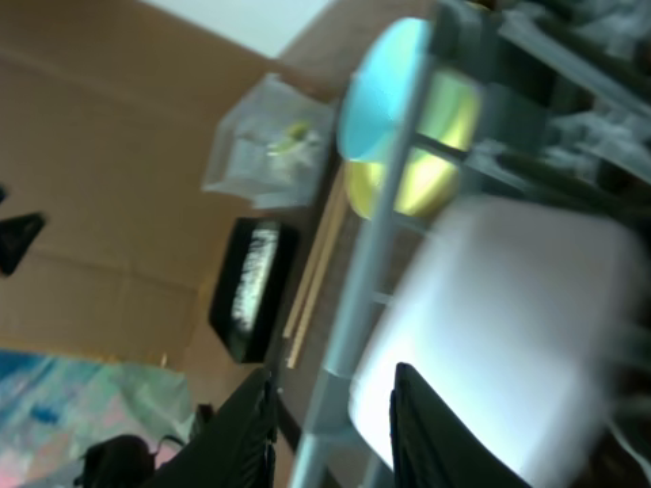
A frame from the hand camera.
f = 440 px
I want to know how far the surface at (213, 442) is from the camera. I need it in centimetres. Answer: approximately 6.1 centimetres
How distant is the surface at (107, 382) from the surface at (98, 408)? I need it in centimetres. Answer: approximately 6.5 centimetres
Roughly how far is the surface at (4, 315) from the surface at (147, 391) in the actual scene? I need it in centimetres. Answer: approximately 35.9 centimetres
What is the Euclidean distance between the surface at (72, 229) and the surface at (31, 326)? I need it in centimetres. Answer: approximately 23.2 centimetres
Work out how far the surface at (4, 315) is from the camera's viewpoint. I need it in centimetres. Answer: approximately 95.1 centimetres
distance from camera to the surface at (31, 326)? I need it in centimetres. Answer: approximately 97.3 centimetres
